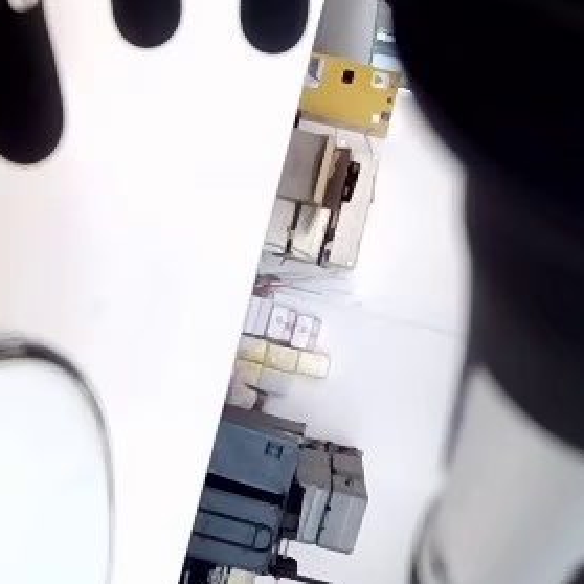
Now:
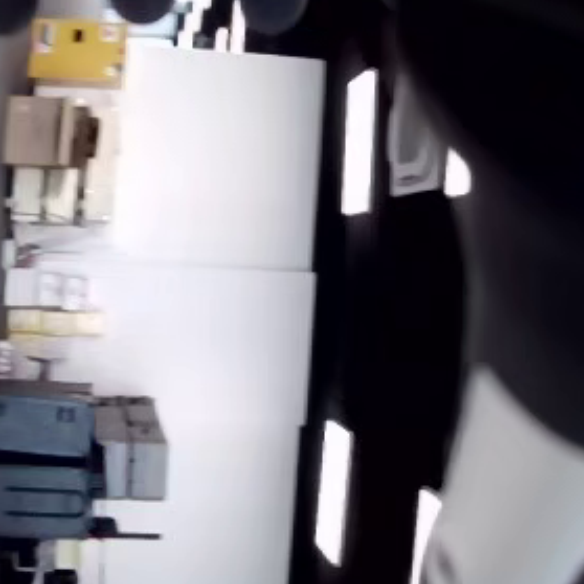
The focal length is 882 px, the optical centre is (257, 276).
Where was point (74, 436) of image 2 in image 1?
[277, 472]
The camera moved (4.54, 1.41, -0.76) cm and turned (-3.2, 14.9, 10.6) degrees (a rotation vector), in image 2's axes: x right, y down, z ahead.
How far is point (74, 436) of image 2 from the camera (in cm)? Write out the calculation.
In image 1: (277, 472)
Lens distortion: too large to triangulate
Depth by eye ≈ 396.9 cm
